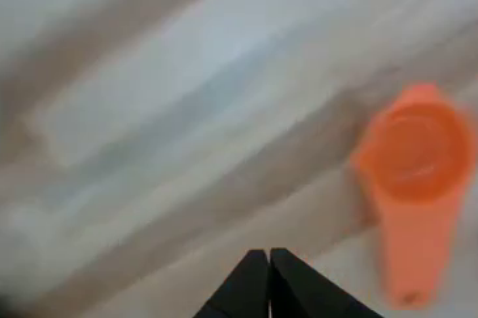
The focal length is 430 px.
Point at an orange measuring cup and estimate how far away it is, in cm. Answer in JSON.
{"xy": [414, 157], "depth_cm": 23.8}
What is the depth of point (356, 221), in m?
0.27
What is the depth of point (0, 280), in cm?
29.6
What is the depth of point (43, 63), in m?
0.27
